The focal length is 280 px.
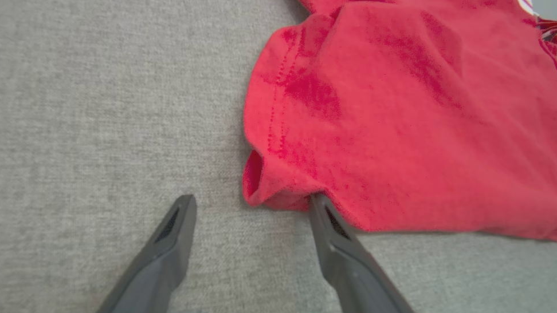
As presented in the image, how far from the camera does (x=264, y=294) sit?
0.309 ft

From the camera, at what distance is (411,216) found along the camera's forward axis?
0.115 meters

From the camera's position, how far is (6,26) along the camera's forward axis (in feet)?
0.325

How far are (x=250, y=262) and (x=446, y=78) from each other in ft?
0.402

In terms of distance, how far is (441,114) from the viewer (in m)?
0.138

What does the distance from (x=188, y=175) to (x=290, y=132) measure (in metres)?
0.044

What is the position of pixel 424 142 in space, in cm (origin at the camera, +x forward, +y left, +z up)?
(12.6, -6.2, 0.6)

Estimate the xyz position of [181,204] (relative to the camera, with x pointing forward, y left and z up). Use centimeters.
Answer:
(9.1, 3.2, -1.6)

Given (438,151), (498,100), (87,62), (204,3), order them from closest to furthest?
(87,62), (438,151), (204,3), (498,100)

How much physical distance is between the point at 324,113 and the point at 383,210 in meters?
0.045

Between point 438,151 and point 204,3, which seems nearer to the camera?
point 438,151

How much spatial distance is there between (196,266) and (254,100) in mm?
69

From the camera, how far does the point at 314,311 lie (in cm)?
9.8

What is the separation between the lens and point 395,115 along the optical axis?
127mm

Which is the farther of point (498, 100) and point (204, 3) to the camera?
point (498, 100)

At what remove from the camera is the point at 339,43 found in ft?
0.429

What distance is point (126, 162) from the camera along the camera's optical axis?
3.65 inches

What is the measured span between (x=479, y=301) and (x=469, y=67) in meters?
0.138

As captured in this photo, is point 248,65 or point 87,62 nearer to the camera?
point 87,62

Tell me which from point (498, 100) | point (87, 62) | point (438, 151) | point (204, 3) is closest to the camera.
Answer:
point (87, 62)

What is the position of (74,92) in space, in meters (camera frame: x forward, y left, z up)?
(0.097, 0.073, 0.023)

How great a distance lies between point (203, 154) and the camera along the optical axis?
105 millimetres

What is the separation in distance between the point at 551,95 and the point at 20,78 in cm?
33.6
